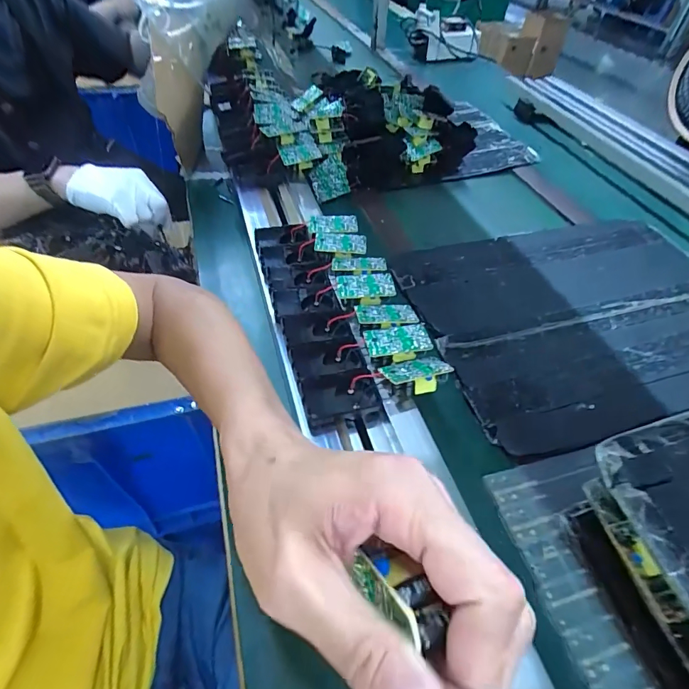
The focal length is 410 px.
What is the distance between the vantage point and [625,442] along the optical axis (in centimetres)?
30.5

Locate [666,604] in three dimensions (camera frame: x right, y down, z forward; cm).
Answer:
(22.0, 17.8, 28.1)

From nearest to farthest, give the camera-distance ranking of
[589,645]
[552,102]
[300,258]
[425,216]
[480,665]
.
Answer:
[480,665], [589,645], [300,258], [425,216], [552,102]

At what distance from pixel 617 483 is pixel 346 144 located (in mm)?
684

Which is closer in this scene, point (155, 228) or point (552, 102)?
point (155, 228)

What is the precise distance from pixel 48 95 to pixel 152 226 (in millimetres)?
431

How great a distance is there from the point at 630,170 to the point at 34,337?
44.48 inches

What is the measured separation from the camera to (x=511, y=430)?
1.433 ft

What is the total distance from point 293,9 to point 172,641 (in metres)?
1.93

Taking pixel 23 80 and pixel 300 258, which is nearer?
pixel 300 258

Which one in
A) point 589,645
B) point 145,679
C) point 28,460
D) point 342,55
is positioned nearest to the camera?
point 28,460

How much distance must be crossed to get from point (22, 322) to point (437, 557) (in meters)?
0.27

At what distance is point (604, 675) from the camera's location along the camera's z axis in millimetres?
305

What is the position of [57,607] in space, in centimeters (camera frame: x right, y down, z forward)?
(-23.0, 21.1, 32.9)

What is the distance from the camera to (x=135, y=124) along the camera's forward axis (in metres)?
1.13

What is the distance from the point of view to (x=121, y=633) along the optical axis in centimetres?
36.7

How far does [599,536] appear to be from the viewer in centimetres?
34.4

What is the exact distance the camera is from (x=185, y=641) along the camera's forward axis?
1.337 feet

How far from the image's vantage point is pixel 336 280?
18.30 inches

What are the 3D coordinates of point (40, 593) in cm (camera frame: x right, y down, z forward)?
(-23.7, 19.5, 32.1)

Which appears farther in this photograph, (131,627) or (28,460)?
(131,627)

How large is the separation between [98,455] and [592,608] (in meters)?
0.54

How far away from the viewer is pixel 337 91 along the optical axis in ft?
2.74
